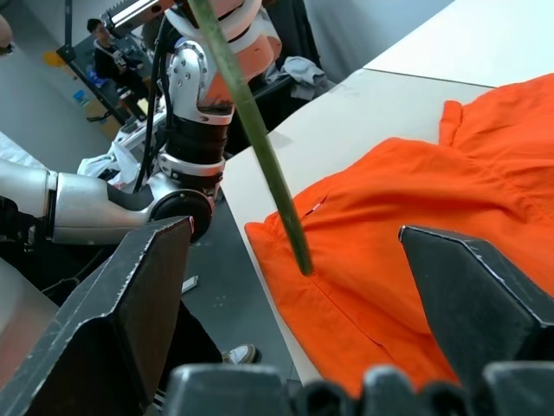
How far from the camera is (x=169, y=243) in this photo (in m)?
0.084

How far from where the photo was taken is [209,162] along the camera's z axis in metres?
0.323

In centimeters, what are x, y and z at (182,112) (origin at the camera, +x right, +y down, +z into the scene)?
(-7.7, -8.1, 29.2)

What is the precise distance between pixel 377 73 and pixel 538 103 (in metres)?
0.376

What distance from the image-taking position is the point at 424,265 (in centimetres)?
9.1

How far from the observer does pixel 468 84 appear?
0.492m

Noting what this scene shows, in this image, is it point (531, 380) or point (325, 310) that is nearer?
point (531, 380)

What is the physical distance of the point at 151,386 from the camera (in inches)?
2.71

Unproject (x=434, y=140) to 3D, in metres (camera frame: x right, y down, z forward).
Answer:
(0.207, -0.084, 0.435)

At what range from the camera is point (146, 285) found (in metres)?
0.068

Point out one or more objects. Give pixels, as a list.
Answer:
- person (105, 52)

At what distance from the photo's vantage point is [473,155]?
34.8 cm

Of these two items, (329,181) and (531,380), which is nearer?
(531,380)

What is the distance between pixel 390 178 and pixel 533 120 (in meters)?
0.149

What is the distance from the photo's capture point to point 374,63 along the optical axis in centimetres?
72.6

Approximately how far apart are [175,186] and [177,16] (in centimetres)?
14.4

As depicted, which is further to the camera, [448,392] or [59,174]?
[59,174]

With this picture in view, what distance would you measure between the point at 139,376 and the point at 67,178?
30.9 centimetres
